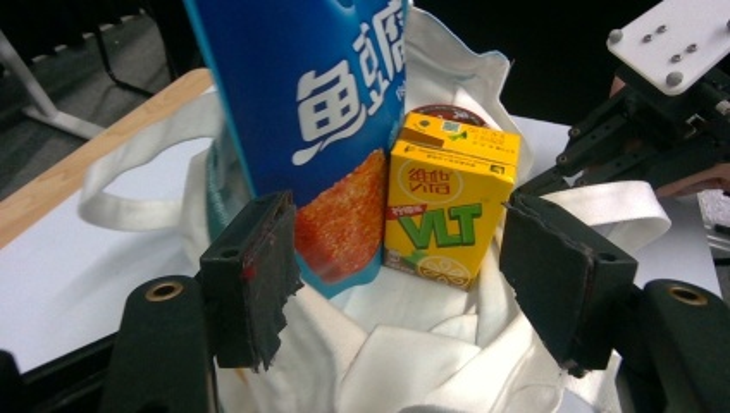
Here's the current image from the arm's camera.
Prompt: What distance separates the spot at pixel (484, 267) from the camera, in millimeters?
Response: ~252 mm

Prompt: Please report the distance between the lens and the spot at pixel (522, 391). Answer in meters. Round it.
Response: ~0.16 m

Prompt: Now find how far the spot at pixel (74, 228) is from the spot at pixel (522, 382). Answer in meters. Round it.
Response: ~0.34 m

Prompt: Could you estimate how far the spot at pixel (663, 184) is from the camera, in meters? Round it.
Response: ~0.24 m

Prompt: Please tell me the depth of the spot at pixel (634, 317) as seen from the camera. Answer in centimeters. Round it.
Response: ~7 cm

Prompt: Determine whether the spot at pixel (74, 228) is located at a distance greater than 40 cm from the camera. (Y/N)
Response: N

